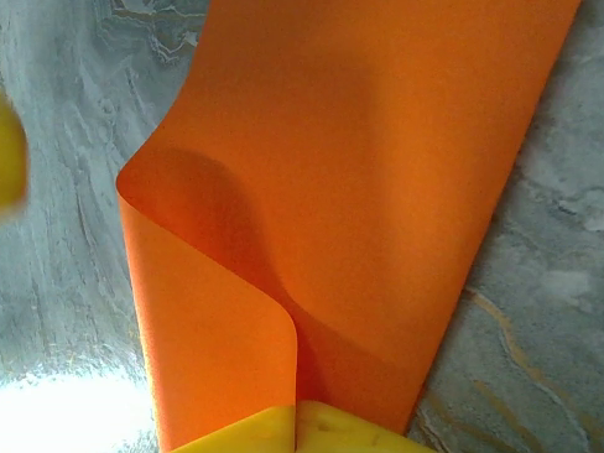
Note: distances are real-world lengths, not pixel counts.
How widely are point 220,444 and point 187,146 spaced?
0.273 feet

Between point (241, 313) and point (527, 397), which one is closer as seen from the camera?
point (527, 397)

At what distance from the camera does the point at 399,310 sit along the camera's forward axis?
85 millimetres

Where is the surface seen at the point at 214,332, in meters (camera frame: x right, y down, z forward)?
(-0.020, 0.025, 0.111)

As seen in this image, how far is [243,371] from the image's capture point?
105 mm

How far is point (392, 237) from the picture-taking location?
0.283 feet

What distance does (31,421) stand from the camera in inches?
8.26

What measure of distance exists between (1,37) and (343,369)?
0.300 meters

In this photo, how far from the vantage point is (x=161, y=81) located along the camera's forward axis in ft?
0.491

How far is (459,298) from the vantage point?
0.079 metres

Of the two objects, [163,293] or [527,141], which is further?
[163,293]

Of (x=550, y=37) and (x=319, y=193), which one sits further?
(x=319, y=193)

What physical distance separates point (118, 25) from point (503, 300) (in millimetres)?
162

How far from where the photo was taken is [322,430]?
78 mm

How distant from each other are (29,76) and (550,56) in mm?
248

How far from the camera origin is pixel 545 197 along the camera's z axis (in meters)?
0.071

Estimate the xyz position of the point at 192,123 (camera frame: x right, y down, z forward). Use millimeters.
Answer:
(-30, -28, 132)
